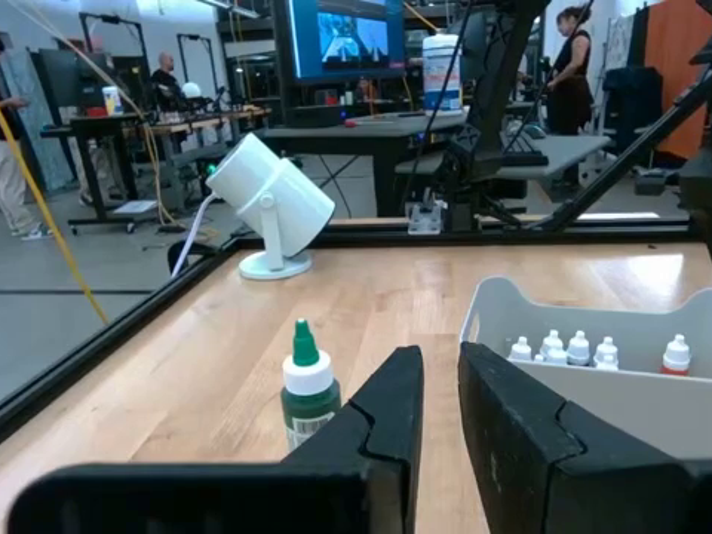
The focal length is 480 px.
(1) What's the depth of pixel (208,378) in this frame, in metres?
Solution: Approx. 0.44 meters
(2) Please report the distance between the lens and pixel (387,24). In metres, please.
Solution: Approx. 1.50 meters
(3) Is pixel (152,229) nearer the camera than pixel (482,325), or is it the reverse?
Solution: Pixel (482,325)
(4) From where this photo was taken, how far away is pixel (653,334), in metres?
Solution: Approx. 0.37 meters
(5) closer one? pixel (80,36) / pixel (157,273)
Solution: Pixel (157,273)
